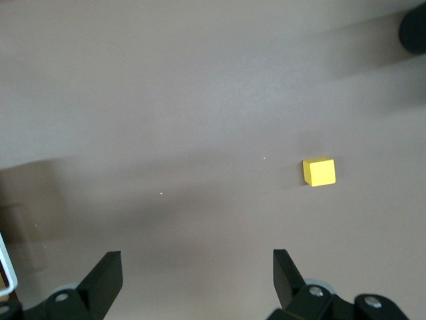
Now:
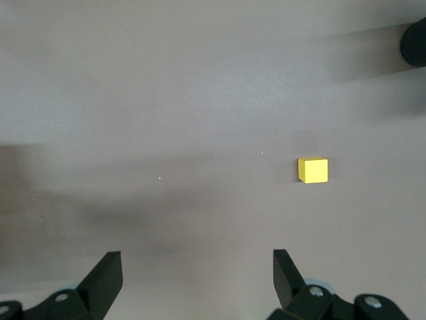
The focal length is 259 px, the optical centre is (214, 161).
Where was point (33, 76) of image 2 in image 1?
[22, 100]
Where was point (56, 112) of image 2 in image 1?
[48, 135]
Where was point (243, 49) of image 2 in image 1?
[236, 53]
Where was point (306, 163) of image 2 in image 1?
[311, 165]
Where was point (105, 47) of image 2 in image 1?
[93, 64]
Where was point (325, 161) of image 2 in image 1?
[331, 161]
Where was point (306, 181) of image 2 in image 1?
[313, 184]
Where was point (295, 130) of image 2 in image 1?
[296, 131]
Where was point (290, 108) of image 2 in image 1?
[289, 109]
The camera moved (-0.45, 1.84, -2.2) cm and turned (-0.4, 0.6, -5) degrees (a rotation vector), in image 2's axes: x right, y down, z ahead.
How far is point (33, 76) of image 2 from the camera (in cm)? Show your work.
Same point in image 1: (22, 100)
Lens distortion: small
Without the rotation = (22, 100) rotated by (0.4, -0.6, 5) degrees = (24, 81)
Shift in x = 24 - 33 = -9 px, too small to triangulate
Estimated depth: about 57.8 cm
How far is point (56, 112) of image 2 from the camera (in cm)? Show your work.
Same point in image 1: (48, 135)
Lens distortion: small
Without the rotation = (48, 135) rotated by (0.4, -0.6, 5) degrees = (47, 118)
Shift in x = 47 - 56 = -9 px, too small to triangulate
Estimated depth: about 59.0 cm
